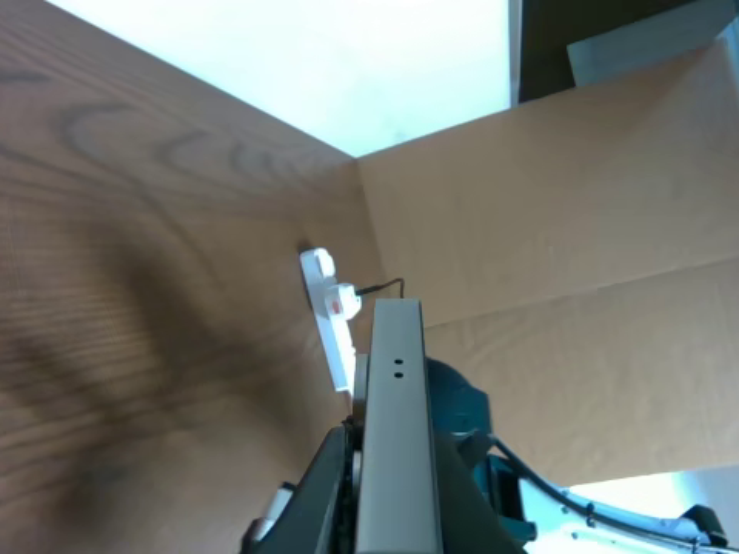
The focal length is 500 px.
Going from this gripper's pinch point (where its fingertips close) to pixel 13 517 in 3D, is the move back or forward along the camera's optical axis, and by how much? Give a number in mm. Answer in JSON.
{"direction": "forward", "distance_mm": 186}

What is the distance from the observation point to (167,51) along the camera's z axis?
0.512 metres

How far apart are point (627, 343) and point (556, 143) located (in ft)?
1.428

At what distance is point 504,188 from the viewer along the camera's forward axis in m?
1.042

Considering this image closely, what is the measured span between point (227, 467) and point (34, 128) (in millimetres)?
308

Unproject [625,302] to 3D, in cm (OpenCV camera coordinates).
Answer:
(52.1, 5.2, 98.0)

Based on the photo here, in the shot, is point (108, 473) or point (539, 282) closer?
point (108, 473)

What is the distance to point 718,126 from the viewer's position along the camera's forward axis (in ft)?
2.976

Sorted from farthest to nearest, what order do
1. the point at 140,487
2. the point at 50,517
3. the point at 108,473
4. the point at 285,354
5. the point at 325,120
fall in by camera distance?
the point at 325,120, the point at 285,354, the point at 140,487, the point at 108,473, the point at 50,517

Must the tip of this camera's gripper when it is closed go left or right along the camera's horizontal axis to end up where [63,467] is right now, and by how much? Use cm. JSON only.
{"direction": "left", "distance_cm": 19.1}

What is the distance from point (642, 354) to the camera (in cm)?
97.6

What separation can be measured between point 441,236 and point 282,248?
49.3 centimetres

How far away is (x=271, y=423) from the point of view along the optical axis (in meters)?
0.544

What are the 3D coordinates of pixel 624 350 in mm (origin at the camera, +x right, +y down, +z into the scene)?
(522, 150, 986)

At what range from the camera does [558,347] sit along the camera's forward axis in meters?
1.026

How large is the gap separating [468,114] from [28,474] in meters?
0.927

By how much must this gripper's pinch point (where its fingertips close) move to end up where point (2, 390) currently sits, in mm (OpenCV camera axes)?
(-211, 30, 197)

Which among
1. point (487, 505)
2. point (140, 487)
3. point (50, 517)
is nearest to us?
point (487, 505)

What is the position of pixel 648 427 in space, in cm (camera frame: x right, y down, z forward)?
(57.2, 30.8, 98.0)

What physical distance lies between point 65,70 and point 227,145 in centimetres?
21.9

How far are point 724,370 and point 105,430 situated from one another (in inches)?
41.57

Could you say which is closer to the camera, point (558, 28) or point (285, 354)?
point (285, 354)

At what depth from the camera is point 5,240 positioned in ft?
1.038

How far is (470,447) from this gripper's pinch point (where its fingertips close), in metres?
0.223

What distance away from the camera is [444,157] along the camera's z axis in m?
1.076

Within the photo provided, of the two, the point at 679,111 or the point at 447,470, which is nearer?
the point at 447,470

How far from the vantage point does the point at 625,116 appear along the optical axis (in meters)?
0.960
